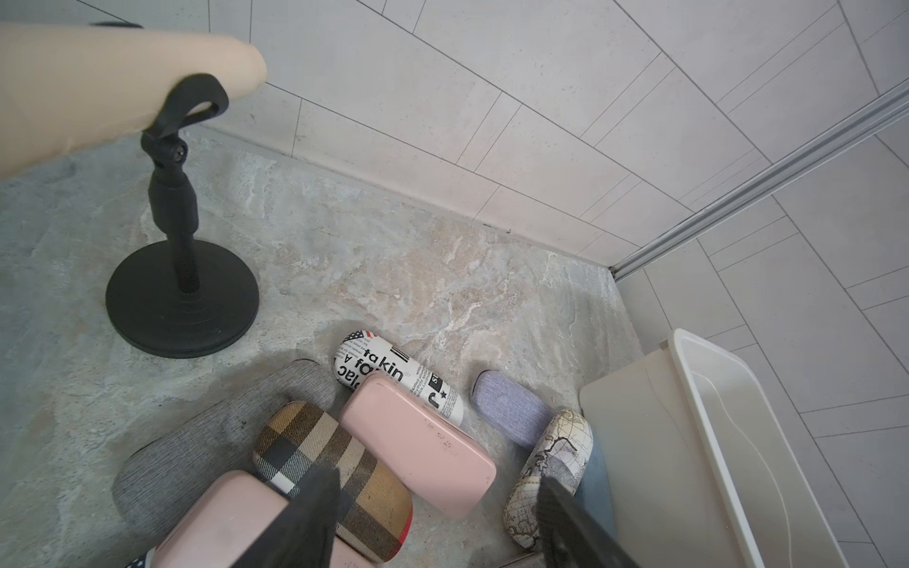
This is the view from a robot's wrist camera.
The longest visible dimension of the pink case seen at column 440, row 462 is 16.3 centimetres.
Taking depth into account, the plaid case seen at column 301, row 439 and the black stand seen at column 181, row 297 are 16.7 centimetres apart.
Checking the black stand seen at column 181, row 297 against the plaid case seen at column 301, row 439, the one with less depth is the plaid case.
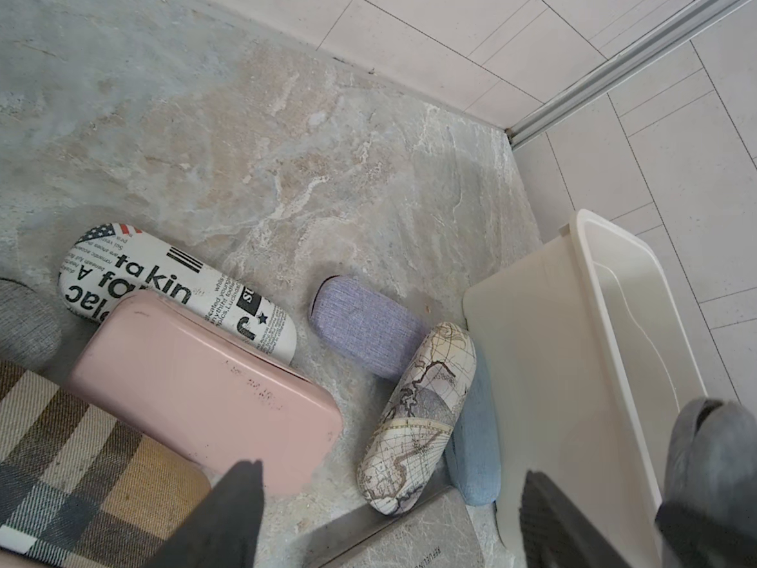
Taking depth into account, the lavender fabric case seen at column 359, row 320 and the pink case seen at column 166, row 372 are 16.2 centimetres apart.
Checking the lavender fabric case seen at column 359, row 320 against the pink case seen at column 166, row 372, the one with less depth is the pink case.
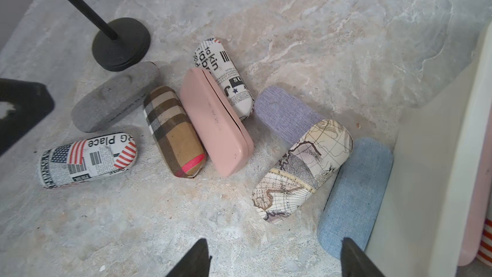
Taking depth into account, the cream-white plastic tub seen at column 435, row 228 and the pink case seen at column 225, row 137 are 23.9 centimetres apart.
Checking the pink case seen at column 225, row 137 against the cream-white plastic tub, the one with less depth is the cream-white plastic tub.
